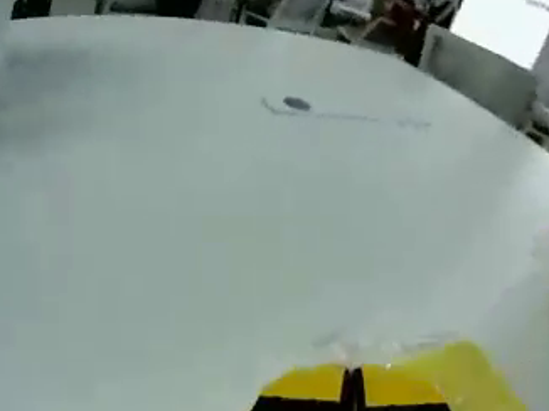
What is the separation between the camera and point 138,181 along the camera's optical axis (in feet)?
0.866

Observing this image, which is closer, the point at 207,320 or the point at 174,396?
the point at 174,396

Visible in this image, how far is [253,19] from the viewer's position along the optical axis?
2538 mm

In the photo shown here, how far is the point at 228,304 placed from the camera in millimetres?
195

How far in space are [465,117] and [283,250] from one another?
0.663 meters

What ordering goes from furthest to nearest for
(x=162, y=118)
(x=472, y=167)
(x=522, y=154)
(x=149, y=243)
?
(x=522, y=154)
(x=472, y=167)
(x=162, y=118)
(x=149, y=243)

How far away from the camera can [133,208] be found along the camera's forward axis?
239mm

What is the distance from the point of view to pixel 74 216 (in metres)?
0.218

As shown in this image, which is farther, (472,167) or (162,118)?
(472,167)

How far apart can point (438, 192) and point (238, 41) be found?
569 mm

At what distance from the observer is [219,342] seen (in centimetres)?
17.3

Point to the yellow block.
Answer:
(480,403)

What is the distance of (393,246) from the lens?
0.266 metres

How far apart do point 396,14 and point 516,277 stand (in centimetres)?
291.7

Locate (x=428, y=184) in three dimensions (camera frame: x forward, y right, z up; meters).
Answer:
(0.369, 0.170, 0.023)

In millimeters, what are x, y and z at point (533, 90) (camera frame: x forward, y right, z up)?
(843, 778, 364)

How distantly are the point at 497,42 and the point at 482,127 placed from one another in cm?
465.7

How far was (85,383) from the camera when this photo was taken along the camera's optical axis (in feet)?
0.445
